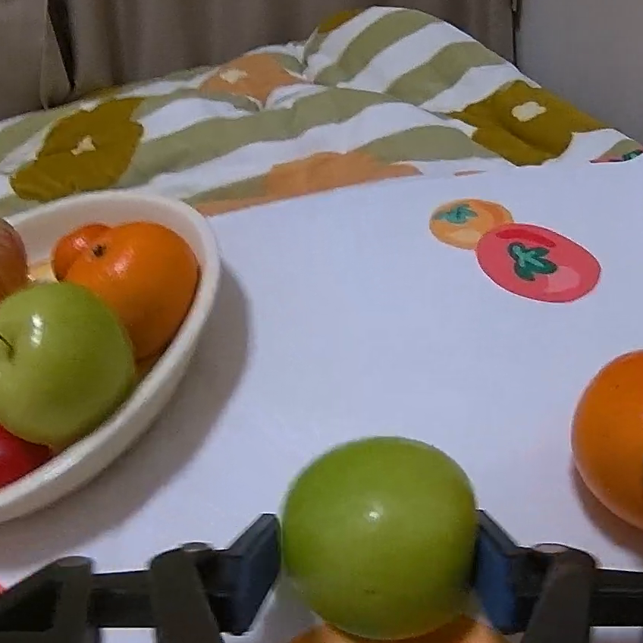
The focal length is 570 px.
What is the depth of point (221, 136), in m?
0.685
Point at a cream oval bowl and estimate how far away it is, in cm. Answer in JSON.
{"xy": [43, 226], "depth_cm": 26.1}
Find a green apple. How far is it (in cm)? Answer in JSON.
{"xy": [381, 516], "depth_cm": 11.9}
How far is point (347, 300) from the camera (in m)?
0.242
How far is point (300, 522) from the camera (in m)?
0.126
